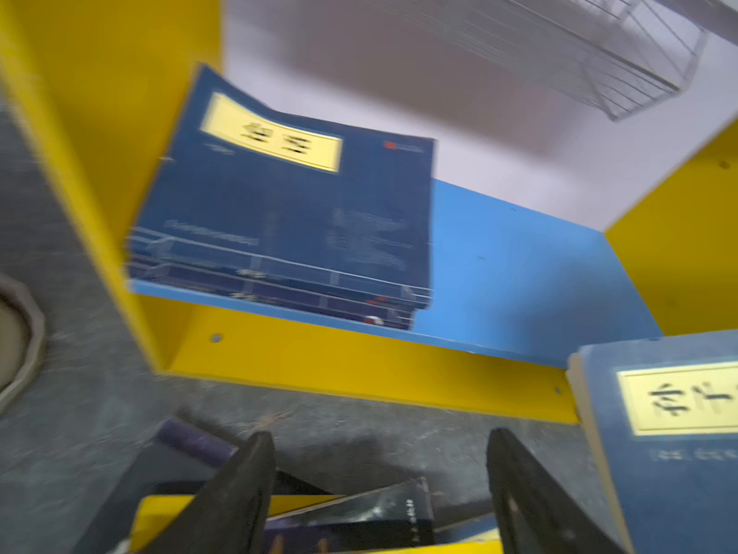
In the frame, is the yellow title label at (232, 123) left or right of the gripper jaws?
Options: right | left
left
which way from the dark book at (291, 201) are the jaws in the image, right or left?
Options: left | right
right
